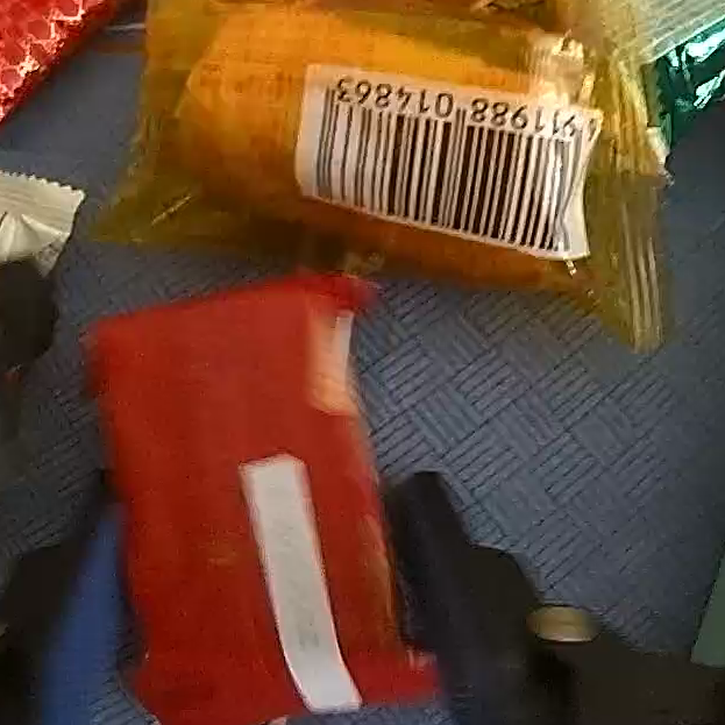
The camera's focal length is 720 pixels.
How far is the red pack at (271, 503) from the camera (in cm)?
11.1
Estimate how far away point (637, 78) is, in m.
0.12
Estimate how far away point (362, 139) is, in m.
0.10
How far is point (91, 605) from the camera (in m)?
0.09
